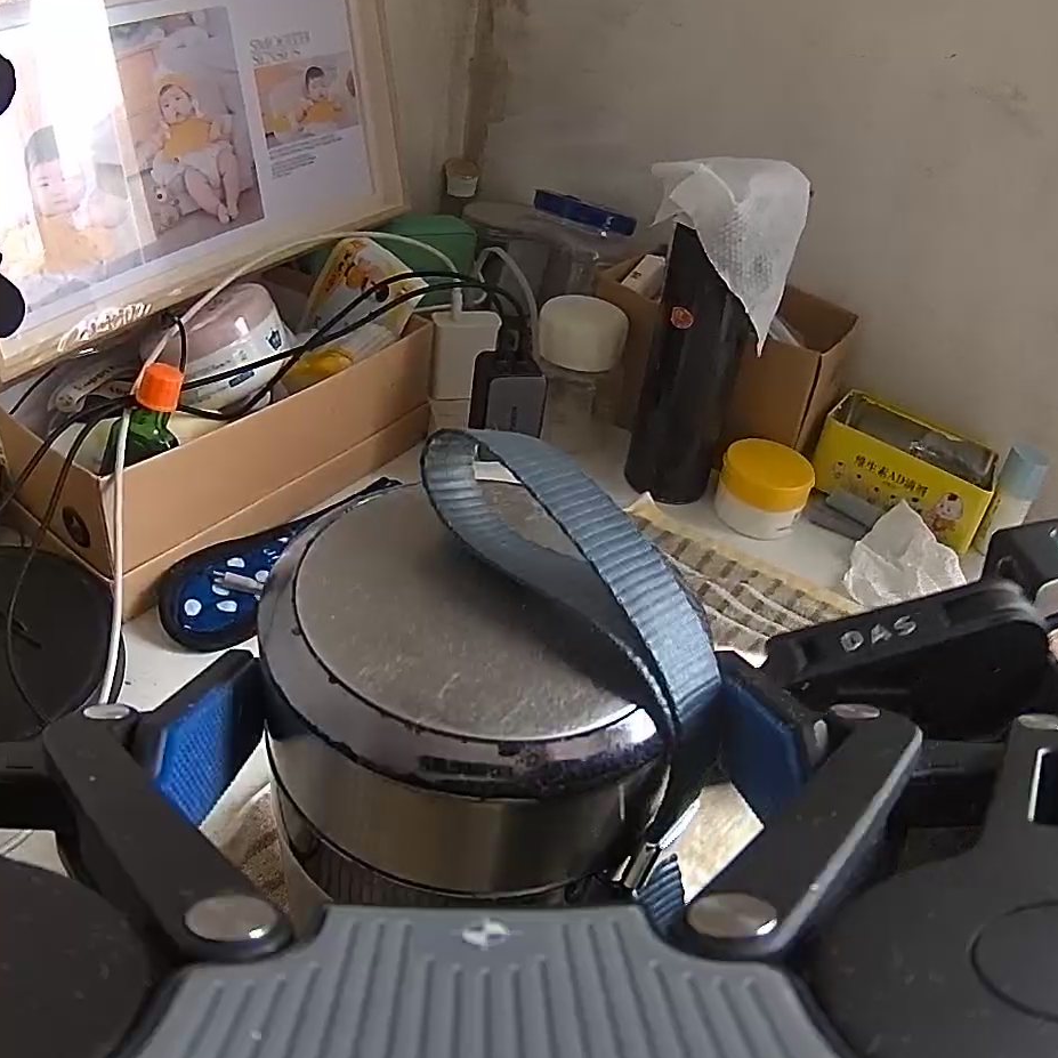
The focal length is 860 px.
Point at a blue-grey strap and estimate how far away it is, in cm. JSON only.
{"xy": [619, 584], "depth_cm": 11.4}
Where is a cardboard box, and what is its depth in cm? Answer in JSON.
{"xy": [271, 466], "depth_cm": 49.5}
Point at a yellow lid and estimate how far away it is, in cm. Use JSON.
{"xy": [765, 476], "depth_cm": 56.8}
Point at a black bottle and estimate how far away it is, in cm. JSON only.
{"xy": [702, 331], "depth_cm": 53.2}
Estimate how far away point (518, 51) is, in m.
0.737
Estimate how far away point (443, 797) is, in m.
0.099
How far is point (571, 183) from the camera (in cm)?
76.6
